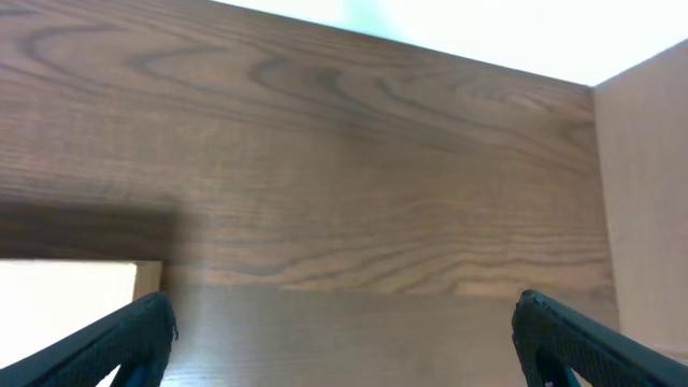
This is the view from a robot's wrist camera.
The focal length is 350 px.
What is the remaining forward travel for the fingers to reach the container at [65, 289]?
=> About 132 millimeters
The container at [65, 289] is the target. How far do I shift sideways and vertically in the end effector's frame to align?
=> Left by 208 millimeters; down by 103 millimeters
